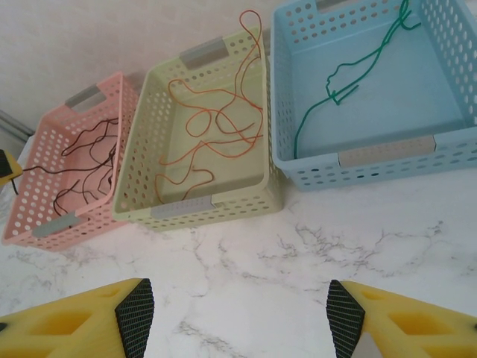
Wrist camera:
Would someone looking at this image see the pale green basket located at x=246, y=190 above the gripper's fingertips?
yes
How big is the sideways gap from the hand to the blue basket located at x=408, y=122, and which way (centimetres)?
20.1 centimetres to the right
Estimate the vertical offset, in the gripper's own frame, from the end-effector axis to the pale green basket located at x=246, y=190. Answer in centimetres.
6.8 centimetres down
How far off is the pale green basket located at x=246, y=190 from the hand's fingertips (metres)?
~0.211 metres
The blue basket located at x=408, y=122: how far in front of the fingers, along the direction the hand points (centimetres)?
~28.0 centimetres
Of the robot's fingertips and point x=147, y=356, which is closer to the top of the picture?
the robot's fingertips
